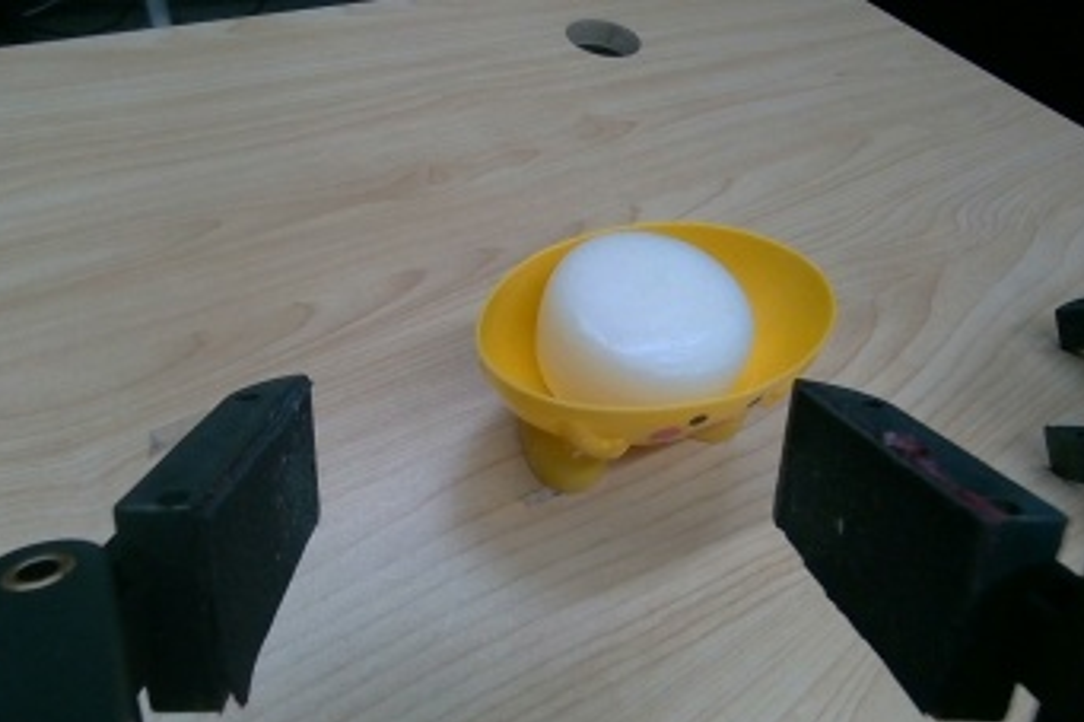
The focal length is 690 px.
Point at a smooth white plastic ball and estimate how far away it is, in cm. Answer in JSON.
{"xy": [646, 326], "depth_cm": 20.0}
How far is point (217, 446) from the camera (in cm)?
7.7
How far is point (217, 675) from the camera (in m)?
0.069
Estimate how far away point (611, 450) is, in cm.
20.6
